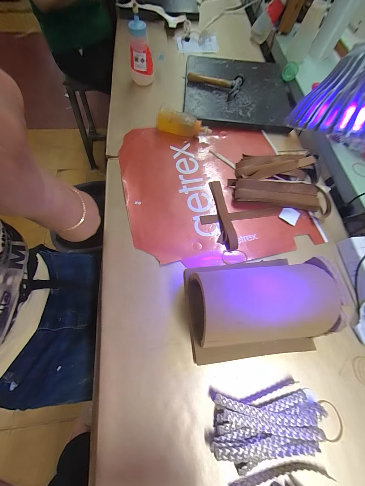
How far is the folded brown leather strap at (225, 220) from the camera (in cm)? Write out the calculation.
Edges: (218, 181), (230, 251)
Real size: about 15.9 cm
Size in the image = sqrt((230 - 218)^2 + (251 - 181)^2) = 71 px
Focal length: about 200 px
Distance = focal length * real size / size in the image = 200 * 15.9 / 71 = 44.8 cm
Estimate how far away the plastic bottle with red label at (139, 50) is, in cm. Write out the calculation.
Edges: (136, 15), (143, 86)
Real size: about 20.1 cm
Size in the image = sqrt((143 - 136)^2 + (86 - 15)^2) = 71 px
Distance = focal length * real size / size in the image = 200 * 20.1 / 71 = 56.6 cm
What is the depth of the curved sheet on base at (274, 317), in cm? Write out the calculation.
Edges: (188, 318), (344, 298)
Real size: about 24.7 cm
Size in the image = sqrt((344 - 188)^2 + (318 - 298)^2) = 157 px
Distance = focal length * real size / size in the image = 200 * 24.7 / 157 = 31.5 cm
